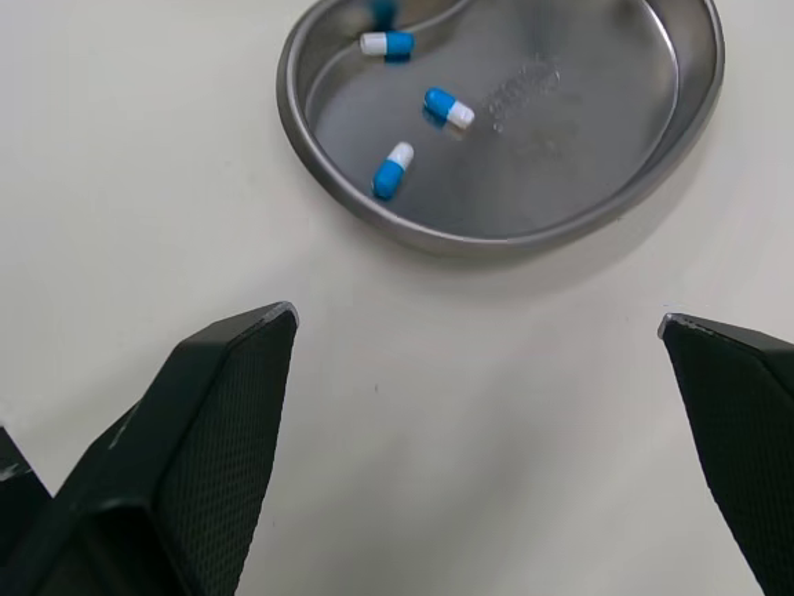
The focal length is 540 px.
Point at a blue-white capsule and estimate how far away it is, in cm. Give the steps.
Location: (390, 43)
Endpoints: (360, 44), (414, 44)
Apparent size = 414 - 360 = 54 px
True size ~ 2.0 cm
Depth = focal length * true size / apparent size = 540 * 2.0 / 54 = 20.0 cm
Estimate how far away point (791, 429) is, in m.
0.066
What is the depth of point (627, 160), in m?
0.197
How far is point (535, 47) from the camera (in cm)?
21.2
